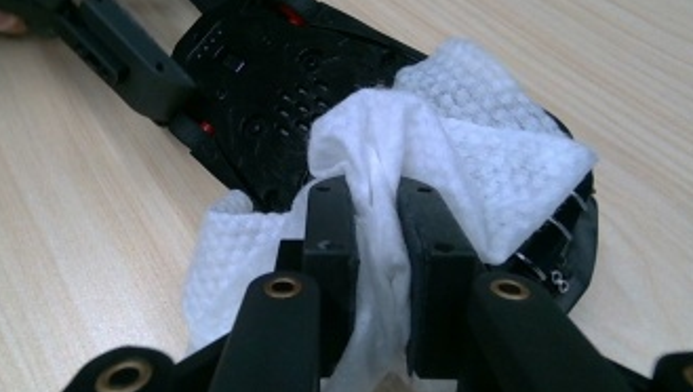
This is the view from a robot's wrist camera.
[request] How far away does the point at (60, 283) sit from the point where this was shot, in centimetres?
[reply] Approx. 14.4 centimetres.
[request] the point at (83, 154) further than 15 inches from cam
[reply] No.
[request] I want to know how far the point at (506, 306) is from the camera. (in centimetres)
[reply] Approx. 6.4 centimetres.
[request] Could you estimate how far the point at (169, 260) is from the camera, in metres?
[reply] Approx. 0.149 metres.
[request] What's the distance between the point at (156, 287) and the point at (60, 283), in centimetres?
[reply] Approx. 3.2 centimetres.
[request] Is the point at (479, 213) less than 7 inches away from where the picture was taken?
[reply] Yes.
